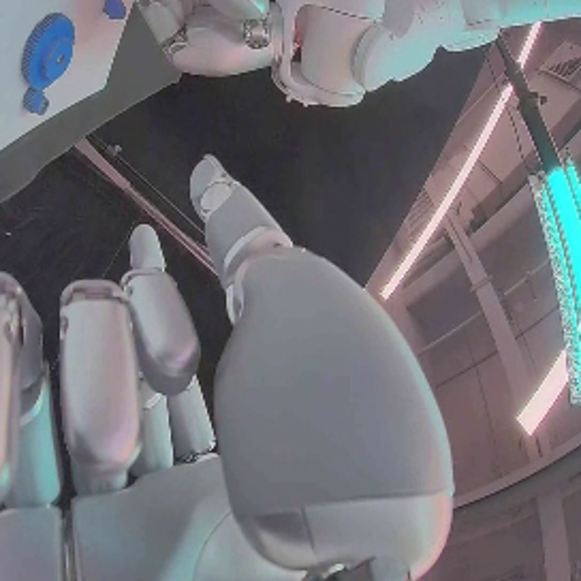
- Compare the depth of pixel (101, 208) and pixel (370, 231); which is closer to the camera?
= pixel (101, 208)
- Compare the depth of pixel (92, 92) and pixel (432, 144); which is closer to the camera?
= pixel (92, 92)
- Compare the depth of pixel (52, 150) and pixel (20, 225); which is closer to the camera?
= pixel (52, 150)
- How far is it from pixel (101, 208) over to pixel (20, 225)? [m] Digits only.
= 0.272
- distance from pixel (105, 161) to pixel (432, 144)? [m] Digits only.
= 1.413
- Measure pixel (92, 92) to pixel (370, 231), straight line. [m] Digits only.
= 1.208
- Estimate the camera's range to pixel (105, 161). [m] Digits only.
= 0.828
